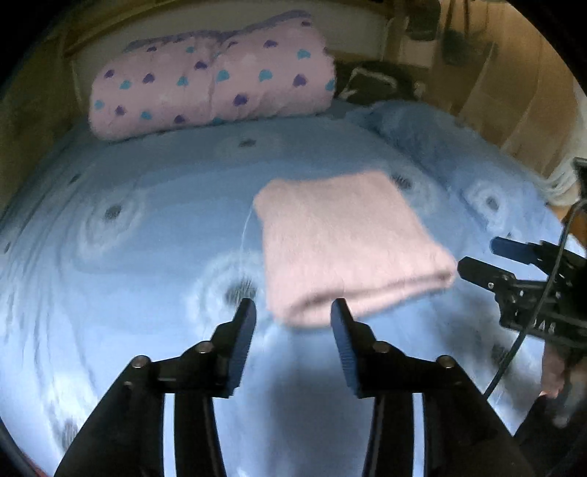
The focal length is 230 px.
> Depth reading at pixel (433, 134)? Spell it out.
Twenty inches
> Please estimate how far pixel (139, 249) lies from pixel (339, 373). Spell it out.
Twelve inches
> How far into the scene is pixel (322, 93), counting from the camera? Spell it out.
Twenty-three inches
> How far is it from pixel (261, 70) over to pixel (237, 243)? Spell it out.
Twenty-one inches
